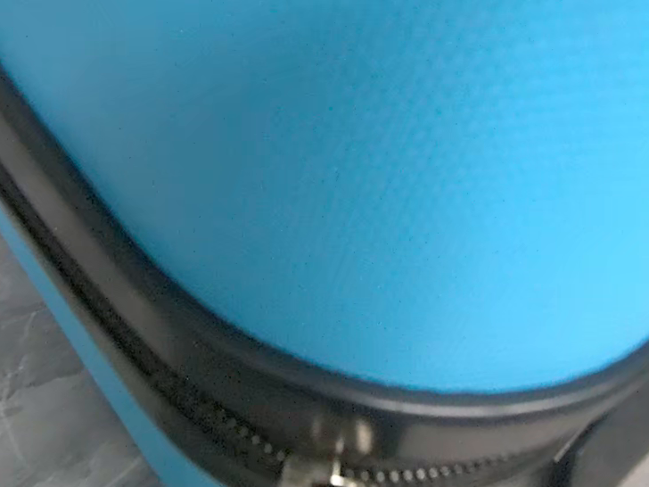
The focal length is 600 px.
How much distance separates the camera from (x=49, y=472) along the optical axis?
17.6cm

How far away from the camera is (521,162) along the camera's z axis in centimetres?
5.2

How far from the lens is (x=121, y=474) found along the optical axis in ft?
0.581

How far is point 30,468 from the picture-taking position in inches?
6.92

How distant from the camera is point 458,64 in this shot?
0.048 meters

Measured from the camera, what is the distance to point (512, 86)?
0.049 metres
